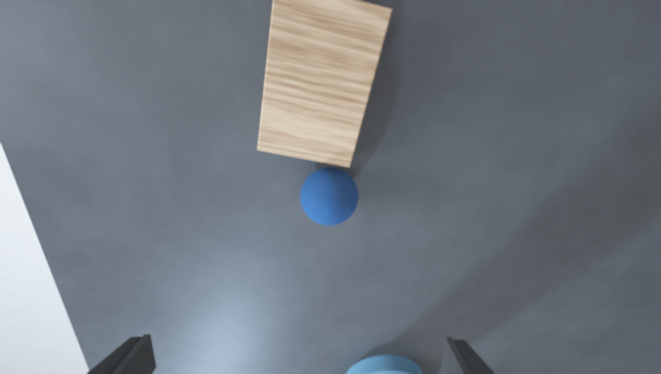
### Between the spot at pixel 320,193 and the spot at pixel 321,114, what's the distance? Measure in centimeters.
5

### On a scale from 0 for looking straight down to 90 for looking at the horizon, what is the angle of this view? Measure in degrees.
28

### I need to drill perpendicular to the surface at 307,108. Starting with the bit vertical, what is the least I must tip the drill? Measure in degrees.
0

